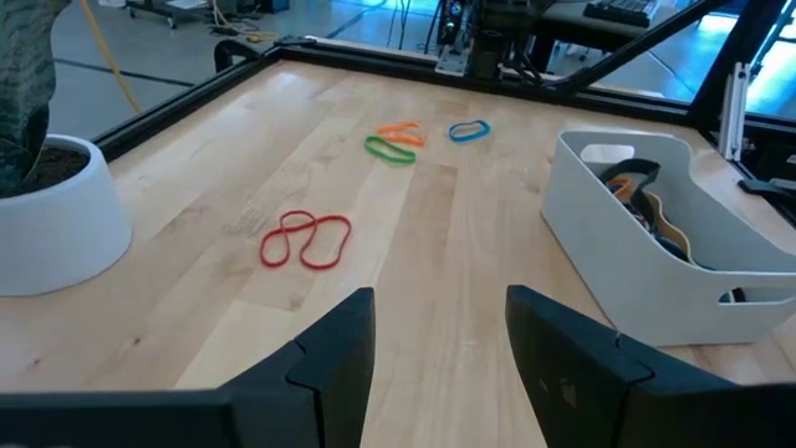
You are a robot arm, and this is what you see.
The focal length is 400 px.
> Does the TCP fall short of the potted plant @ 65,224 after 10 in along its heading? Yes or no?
no
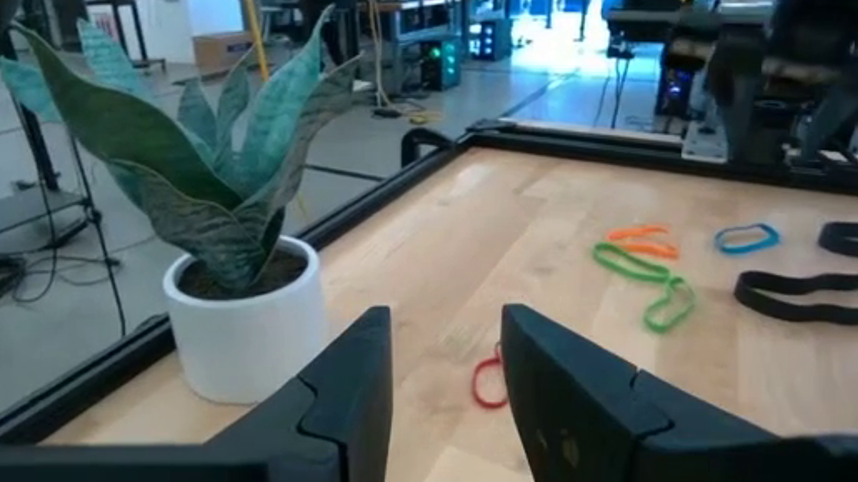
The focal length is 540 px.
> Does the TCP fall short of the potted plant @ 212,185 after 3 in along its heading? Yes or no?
yes
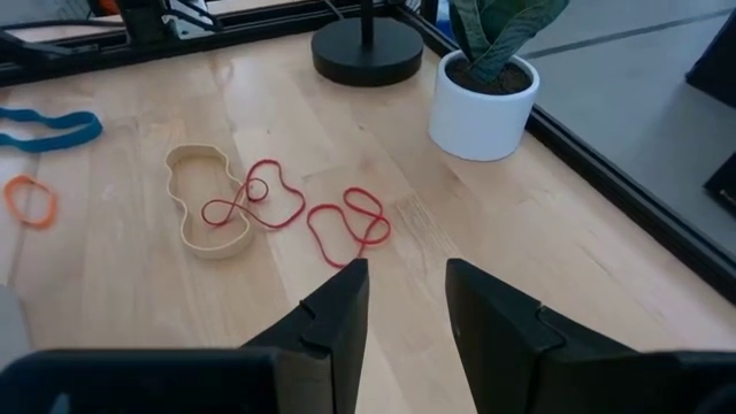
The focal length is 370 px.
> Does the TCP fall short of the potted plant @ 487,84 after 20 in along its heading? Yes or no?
no
